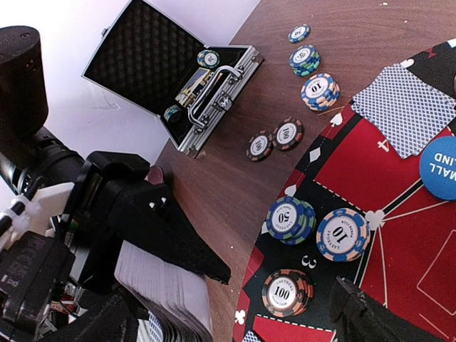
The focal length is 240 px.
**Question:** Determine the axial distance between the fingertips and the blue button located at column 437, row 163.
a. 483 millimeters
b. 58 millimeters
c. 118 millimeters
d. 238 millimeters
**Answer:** b.

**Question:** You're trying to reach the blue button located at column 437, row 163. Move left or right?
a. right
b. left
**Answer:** a.

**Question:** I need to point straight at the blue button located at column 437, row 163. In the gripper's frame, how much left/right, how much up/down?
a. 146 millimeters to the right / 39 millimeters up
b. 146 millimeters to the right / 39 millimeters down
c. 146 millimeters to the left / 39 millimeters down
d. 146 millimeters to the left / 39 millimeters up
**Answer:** a.

